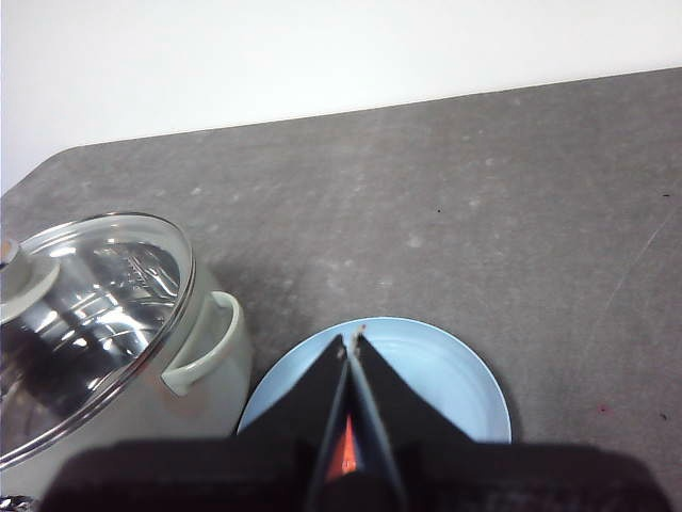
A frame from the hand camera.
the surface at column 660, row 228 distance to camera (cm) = 45
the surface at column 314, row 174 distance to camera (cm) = 67
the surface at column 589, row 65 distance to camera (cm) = 69
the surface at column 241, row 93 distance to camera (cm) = 83
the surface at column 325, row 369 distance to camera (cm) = 11
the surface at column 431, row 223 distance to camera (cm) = 54
